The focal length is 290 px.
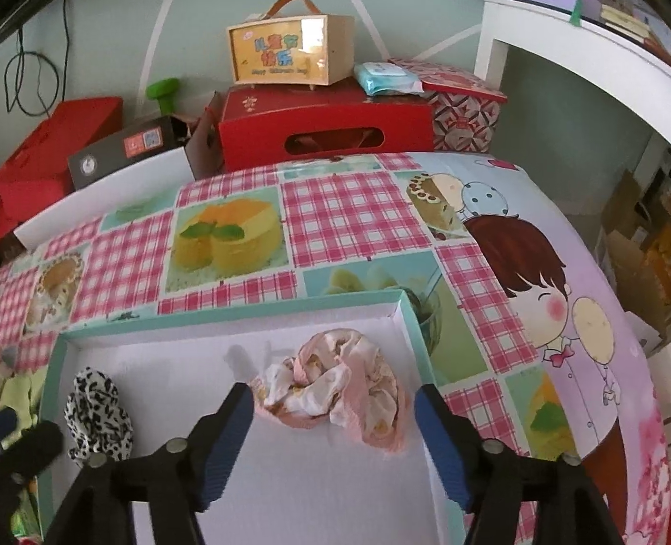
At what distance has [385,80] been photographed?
393 millimetres

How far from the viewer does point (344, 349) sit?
164 mm

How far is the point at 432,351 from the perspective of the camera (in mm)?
192

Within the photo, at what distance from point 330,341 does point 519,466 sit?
4.93 inches

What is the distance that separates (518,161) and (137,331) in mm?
1029

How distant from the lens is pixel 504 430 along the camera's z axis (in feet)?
0.492

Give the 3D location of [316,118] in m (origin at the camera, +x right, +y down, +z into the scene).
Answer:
(-0.027, -0.228, 0.387)

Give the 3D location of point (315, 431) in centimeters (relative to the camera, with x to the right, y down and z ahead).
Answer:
(-1.2, 9.5, 15.6)

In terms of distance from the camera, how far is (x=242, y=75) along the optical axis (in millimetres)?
444

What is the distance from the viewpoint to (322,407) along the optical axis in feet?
0.452

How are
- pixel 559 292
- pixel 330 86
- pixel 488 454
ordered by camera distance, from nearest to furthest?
pixel 488 454, pixel 559 292, pixel 330 86

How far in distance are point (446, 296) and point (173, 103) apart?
2.129 feet

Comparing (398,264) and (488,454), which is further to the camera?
(398,264)

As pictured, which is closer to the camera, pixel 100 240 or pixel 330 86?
pixel 100 240

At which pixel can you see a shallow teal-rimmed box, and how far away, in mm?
(236, 310), 184 mm

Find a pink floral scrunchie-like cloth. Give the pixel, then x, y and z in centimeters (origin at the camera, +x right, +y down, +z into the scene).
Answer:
(336, 393), at (0.1, 6.2, 14.1)

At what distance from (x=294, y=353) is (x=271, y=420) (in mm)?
47

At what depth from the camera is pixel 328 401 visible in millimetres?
138

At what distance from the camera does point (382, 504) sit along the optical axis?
127 millimetres
